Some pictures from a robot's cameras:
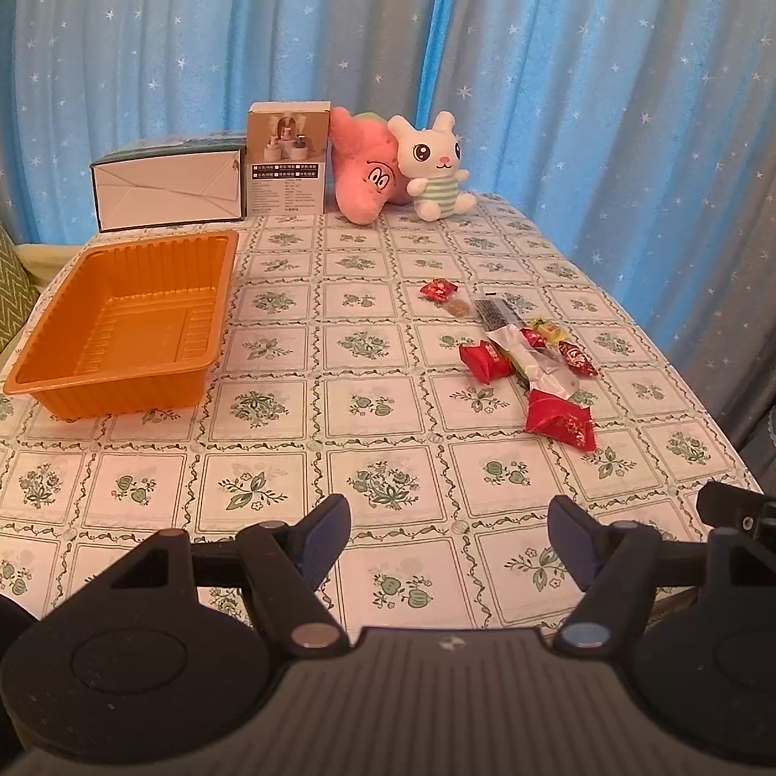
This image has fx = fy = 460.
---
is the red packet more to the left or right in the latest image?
Right
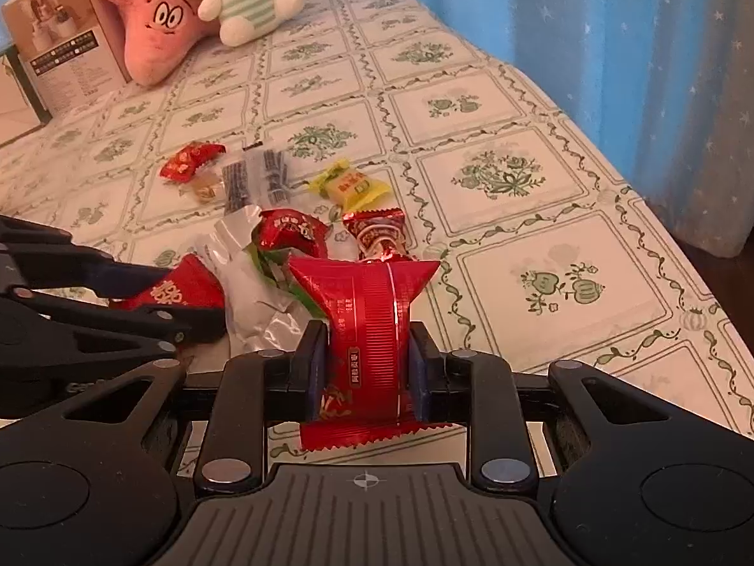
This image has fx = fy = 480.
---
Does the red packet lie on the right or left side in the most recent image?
Left
